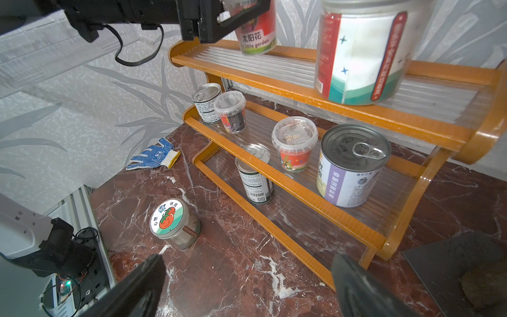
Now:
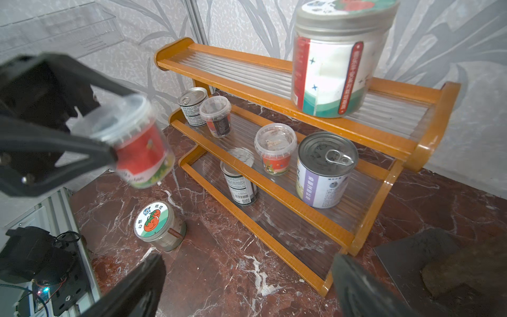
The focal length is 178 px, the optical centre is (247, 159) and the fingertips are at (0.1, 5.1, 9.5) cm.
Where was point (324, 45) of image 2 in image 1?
[359, 20]
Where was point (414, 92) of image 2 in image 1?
[462, 74]
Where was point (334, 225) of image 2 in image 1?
[362, 225]
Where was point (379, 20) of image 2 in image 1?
out of view
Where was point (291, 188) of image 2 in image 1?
[311, 186]
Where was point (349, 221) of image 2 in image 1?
[376, 221]
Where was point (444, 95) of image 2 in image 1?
[505, 73]
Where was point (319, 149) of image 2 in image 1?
[345, 142]
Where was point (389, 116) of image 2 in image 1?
[431, 102]
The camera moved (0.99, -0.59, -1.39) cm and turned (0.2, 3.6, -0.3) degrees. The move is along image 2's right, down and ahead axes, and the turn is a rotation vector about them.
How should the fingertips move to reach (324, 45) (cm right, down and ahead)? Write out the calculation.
In image 1: (359, 20)
Lens distortion: small
Without the rotation = (359, 20) rotated by (-0.2, -3.6, 0.3) degrees = (344, 27)
Parallax in x = 344 - 324 = 20 px
Pixels from centre = 344 - 247 = 97 px
Depth = (focal length * move right - pixels from centre * move ahead) / parallax = (178 * 0.99 - 97 * (-1.39)) / 20 = (176.22 - (-134.83)) / 20 = 311.05 / 20 = 15.6 cm
Right of the camera ≈ 6.8 cm
Down from the camera ≈ -9.3 cm
From the fingertips = (right, down, depth) - fingertips = (6.8, -9.3, 15.6) - (0.1, 5.1, 9.5) = (6.7, -14.4, 6.1) cm
Is that point where the fingertips would close? no
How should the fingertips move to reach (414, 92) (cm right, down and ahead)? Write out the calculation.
In image 1: (462, 74)
Lens distortion: small
Without the rotation = (462, 74) rotated by (-0.2, -3.6, 0.3) degrees = (437, 82)
Parallax in x = 437 - 414 = 23 px
Pixels from centre = 437 - 247 = 190 px
Depth = (focal length * move right - pixels from centre * move ahead) / parallax = (178 * 0.99 - 190 * (-1.39)) / 23 = (176.22 - (-264.1)) / 23 = 440.32 / 23 = 19.1 cm
Right of the camera ≈ 17.9 cm
Down from the camera ≈ -6.7 cm
From the fingertips = (right, down, depth) - fingertips = (17.9, -6.7, 19.1) - (0.1, 5.1, 9.5) = (17.8, -11.8, 9.6) cm
Is that point where the fingertips would close? no
